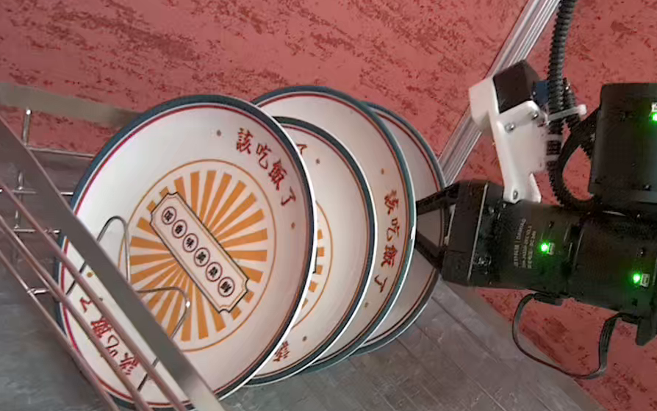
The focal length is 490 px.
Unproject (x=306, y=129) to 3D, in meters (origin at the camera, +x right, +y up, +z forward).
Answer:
(-0.011, 0.047, 0.372)

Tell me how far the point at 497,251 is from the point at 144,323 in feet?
0.665

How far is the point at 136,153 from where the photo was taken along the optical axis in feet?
1.184

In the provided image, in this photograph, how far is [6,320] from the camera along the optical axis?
0.354 metres

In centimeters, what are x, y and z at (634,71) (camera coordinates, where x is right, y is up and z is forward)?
(47.1, 19.6, 72.2)

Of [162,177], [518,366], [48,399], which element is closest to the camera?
[48,399]

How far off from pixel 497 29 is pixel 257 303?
2.316ft

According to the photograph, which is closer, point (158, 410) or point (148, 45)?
point (158, 410)

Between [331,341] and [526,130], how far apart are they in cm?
18.8

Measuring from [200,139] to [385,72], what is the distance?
46.0cm

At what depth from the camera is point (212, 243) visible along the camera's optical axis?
1.065 feet

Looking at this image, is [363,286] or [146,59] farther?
[146,59]

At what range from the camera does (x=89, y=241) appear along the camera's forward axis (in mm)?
267

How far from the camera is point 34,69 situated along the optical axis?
0.542 meters

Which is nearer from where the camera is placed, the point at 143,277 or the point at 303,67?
the point at 143,277

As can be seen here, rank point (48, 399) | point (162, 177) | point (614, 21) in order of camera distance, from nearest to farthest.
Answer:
point (48, 399) → point (162, 177) → point (614, 21)

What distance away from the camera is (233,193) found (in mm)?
330

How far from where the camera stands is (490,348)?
0.645 meters

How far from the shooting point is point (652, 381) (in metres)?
0.630

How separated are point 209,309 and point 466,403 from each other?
1.044 feet

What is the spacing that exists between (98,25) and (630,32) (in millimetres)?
703

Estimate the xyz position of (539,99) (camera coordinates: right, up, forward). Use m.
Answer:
(0.146, 0.068, 0.334)

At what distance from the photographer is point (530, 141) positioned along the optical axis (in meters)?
0.335
